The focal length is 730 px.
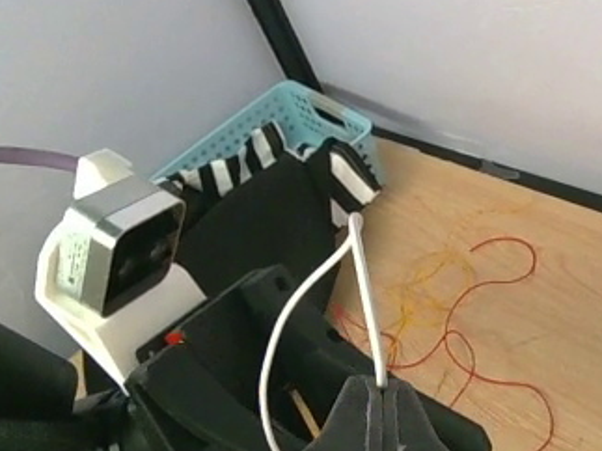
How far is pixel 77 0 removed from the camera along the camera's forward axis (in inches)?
33.84

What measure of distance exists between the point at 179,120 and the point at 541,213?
1.586ft

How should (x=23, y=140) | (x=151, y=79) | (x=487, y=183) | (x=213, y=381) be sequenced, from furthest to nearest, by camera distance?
1. (x=151, y=79)
2. (x=23, y=140)
3. (x=487, y=183)
4. (x=213, y=381)

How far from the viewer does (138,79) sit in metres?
0.929

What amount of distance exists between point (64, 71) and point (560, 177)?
1.866ft

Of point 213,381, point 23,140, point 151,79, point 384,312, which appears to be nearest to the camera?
point 213,381

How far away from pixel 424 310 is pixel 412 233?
0.372ft

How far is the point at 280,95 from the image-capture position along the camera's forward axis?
99.6 cm

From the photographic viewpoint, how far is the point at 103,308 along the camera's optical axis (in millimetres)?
276

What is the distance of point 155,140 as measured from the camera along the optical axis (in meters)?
0.965

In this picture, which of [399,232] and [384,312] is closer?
[384,312]

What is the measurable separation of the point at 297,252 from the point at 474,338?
0.210 meters

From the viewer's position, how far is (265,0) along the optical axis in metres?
0.971

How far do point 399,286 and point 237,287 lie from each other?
1.523 ft

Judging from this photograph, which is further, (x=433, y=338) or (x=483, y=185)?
(x=483, y=185)

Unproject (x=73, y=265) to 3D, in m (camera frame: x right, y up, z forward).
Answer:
(-0.084, -0.015, 0.275)

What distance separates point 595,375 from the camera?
0.587 metres

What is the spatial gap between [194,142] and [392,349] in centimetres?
43.6

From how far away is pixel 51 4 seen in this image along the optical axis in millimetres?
845

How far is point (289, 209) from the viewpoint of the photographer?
0.785 meters

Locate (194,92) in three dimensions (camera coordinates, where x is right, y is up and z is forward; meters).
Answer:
(-0.139, 0.170, 0.977)

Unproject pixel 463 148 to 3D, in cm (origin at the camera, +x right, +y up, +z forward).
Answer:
(19.5, 9.7, 89.9)

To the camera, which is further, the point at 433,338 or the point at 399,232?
the point at 399,232
